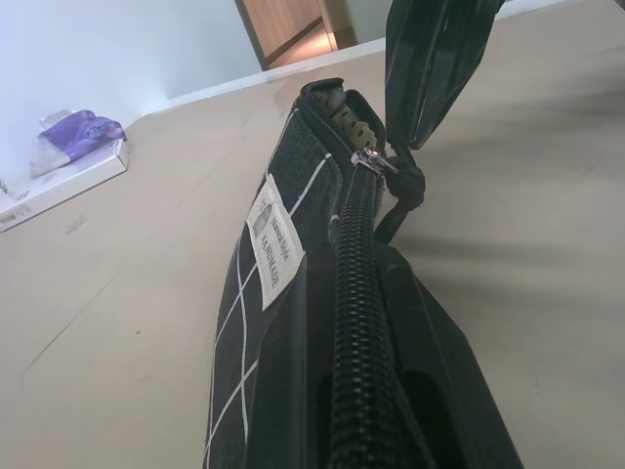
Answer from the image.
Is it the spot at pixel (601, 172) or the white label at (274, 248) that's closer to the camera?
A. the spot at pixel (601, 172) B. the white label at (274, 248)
B.
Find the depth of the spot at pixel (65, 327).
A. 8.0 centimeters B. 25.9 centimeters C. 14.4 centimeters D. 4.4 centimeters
B.
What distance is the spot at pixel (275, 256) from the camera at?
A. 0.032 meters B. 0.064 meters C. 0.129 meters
C.
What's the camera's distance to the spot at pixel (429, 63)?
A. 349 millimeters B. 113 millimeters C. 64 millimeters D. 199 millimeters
B.
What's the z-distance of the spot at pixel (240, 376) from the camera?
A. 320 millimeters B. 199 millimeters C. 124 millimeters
C.
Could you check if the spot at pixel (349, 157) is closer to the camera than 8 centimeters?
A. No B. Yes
A.
